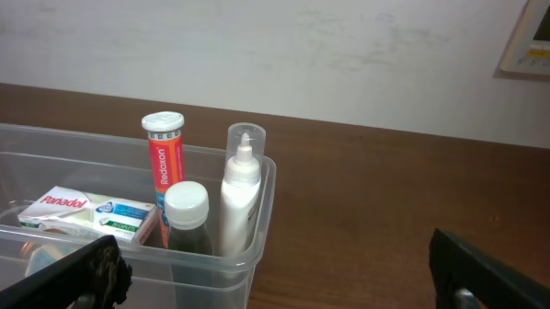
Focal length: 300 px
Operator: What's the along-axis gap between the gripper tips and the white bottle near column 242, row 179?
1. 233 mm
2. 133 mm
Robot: 2.
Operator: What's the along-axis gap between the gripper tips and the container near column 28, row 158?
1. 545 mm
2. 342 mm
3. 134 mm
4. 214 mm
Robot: 4.
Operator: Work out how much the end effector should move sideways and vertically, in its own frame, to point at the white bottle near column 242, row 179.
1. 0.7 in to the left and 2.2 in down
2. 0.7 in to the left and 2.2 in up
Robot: 1.
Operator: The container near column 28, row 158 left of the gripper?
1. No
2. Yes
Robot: 2.
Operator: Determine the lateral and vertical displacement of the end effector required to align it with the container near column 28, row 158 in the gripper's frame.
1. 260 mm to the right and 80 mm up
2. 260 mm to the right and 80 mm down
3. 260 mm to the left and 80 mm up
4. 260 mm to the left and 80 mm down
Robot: 4.
